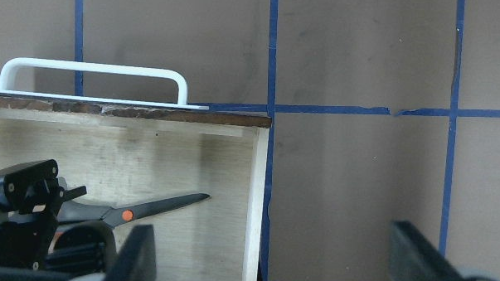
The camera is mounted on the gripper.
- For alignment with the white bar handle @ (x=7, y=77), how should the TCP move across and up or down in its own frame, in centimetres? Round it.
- left: 22cm; up: 5cm
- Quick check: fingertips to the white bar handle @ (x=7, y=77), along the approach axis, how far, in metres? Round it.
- 0.19m
